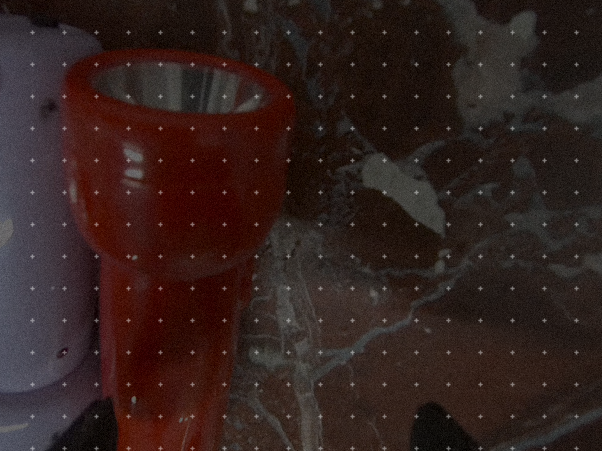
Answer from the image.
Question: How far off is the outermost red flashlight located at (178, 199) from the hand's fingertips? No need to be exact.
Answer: 56 mm

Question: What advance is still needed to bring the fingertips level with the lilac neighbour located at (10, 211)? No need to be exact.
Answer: 17 mm

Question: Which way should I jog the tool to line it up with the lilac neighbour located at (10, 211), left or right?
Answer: Left

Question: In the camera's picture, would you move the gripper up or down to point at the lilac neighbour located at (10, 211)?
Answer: Up

